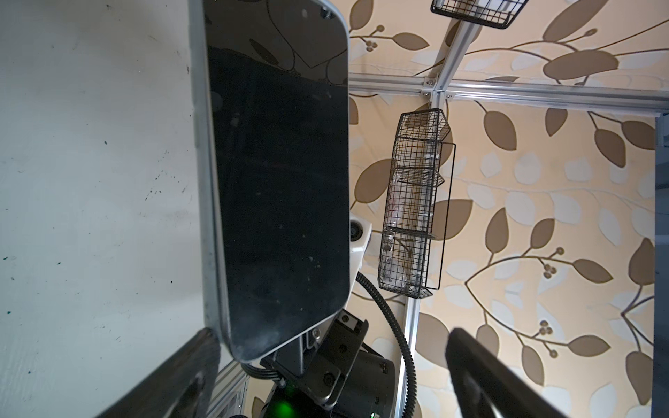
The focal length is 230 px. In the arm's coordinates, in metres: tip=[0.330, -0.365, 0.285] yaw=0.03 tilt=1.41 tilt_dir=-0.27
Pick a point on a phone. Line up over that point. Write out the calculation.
Phone: at (268, 48)
Going straight down, the gripper lands at: (264, 331)
Error right in the picture ≈ 0.067 m
Error up in the picture ≈ 0.082 m
Picture right, in the arm's axes = (cos(yaw), sin(yaw)) = (cos(0.03), sin(0.03)) = (1.000, 0.030)
Picture up, in the arm's axes = (-sin(yaw), cos(yaw)) = (-0.030, 1.000)
Move = error right × picture right + error up × picture up = 0.067 × (1.000, 0.030) + 0.082 × (-0.030, 1.000) = (0.065, 0.084) m
Goal = tip + move = (0.330, -0.365) + (0.065, 0.084) = (0.395, -0.281) m
Distance to move = √(0.065² + 0.084²) = 0.106 m
Lined up before the move (within 0.02 m)? 0.106 ≥ 0.02, so no
